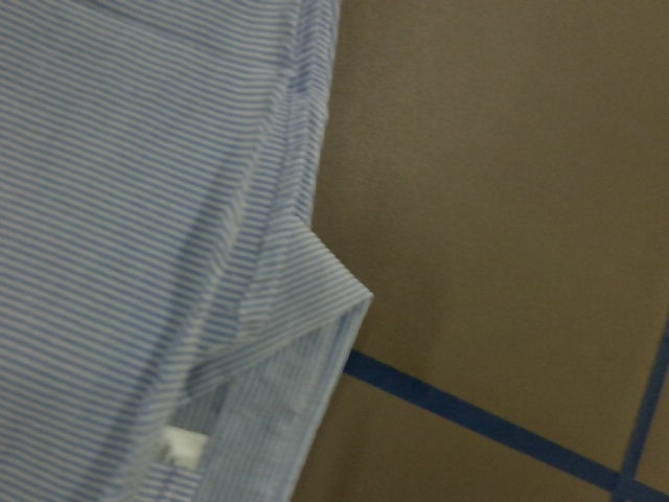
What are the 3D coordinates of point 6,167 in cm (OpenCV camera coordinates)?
(-10.4, -2.6, 15.2)

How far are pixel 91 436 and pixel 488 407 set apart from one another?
15.4cm

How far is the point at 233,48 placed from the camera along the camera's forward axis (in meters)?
0.181

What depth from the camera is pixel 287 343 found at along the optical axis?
0.176 meters

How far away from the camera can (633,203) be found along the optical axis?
244 mm

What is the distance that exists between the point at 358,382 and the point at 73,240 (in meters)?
0.114

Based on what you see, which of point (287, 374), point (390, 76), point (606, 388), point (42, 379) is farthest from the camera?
point (606, 388)

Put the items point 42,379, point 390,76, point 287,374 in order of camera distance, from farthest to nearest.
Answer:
point 390,76, point 287,374, point 42,379

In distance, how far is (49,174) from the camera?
15.6 centimetres

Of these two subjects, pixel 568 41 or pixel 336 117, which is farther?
pixel 568 41

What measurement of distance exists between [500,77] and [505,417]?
0.500 feet

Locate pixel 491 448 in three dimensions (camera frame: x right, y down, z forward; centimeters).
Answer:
(6.7, 8.5, 20.8)

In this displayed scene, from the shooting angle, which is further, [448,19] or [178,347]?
[448,19]

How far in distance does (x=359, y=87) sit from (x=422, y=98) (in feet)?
0.096

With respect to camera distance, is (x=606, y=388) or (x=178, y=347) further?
(x=606, y=388)

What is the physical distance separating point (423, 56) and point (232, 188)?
0.338ft

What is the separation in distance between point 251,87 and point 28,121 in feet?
0.246

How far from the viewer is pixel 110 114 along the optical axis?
16.4 centimetres

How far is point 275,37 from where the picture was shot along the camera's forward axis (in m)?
0.186

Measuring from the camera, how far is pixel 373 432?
0.625ft

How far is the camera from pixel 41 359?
14.9cm

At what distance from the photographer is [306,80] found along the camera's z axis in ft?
0.618

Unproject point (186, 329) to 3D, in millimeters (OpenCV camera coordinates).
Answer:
(-50, 27, 163)
